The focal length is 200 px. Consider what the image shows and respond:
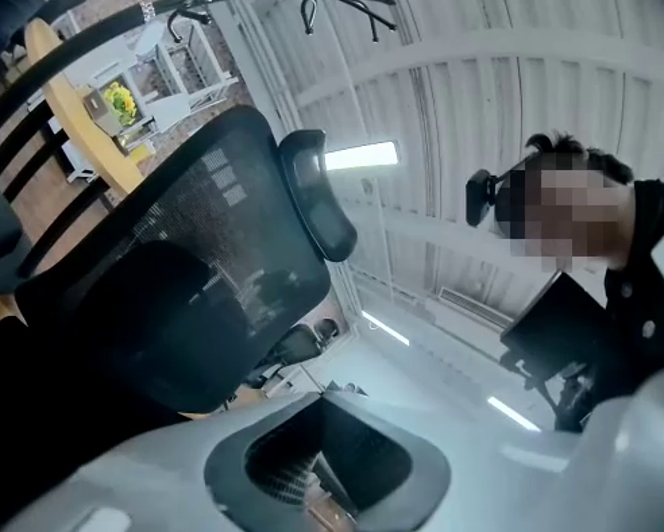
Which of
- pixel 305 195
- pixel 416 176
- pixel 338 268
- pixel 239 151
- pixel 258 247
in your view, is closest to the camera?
pixel 239 151

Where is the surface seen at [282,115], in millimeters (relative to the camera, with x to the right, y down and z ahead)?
(-598, -1985, 2331)

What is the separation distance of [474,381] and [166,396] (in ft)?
13.075

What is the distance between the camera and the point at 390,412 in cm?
7.5

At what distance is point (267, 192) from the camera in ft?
1.318

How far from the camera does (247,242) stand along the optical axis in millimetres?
383

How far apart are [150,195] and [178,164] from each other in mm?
64

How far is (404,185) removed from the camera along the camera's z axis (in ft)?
7.391

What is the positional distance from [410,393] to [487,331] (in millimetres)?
2135

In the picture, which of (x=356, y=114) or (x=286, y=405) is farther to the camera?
(x=356, y=114)

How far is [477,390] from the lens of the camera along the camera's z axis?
278.4cm

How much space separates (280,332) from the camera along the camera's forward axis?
1.603 feet

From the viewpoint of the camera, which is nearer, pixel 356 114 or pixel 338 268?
pixel 356 114

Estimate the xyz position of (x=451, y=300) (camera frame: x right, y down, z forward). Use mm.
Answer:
(1506, 405, 2372)

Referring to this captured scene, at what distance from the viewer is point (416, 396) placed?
3.311 meters

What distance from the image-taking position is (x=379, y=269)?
321.8cm

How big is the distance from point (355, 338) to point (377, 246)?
241.7cm

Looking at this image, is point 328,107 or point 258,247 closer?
point 258,247

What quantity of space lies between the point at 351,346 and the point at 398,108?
414.8cm

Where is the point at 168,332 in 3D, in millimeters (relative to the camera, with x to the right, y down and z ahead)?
(-281, 110, 274)

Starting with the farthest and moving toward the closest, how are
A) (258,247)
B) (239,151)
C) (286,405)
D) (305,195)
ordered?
(305,195) > (258,247) > (239,151) > (286,405)

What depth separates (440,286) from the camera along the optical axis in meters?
2.618

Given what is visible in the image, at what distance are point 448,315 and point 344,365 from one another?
2350 mm
